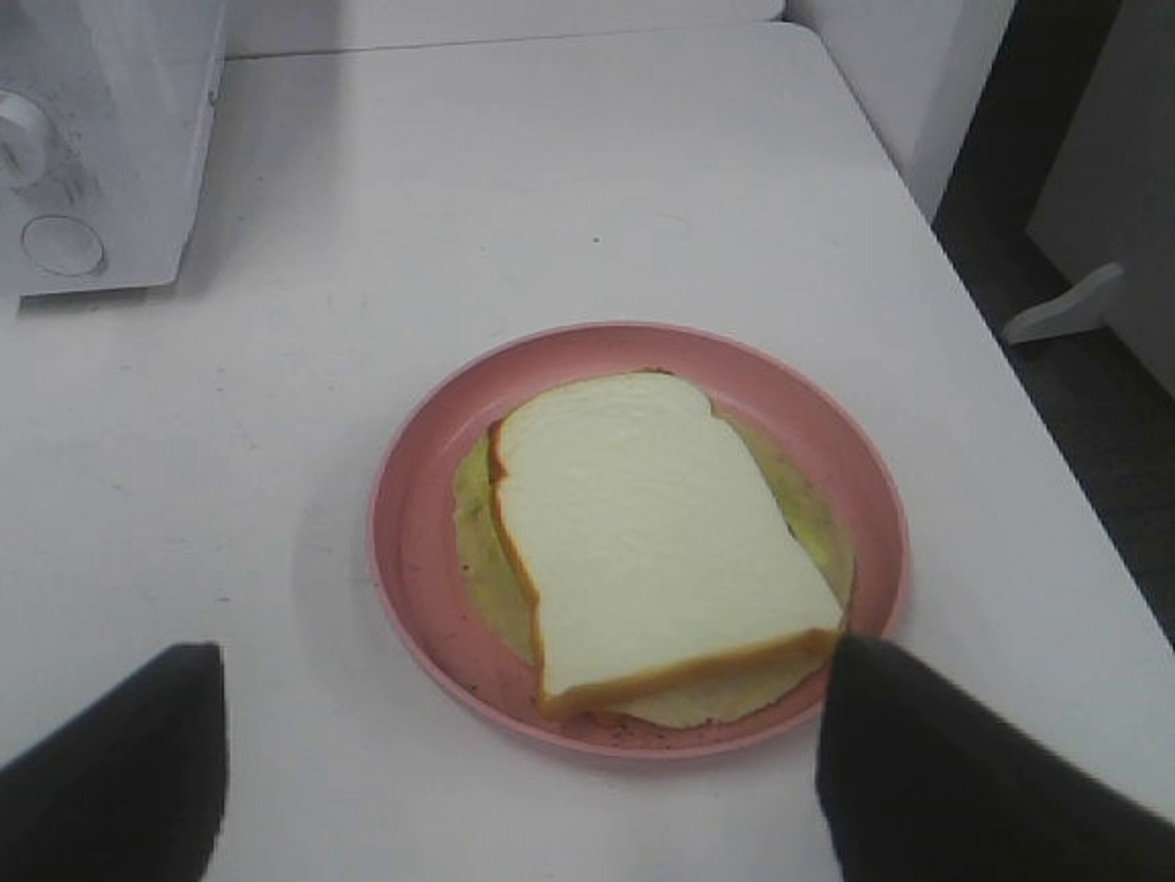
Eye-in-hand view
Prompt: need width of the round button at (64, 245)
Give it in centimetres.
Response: 3.6

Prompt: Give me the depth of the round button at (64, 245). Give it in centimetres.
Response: 48.7

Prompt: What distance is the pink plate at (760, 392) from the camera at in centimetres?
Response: 46.0

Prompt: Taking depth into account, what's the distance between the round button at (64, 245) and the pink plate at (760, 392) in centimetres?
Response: 33.4

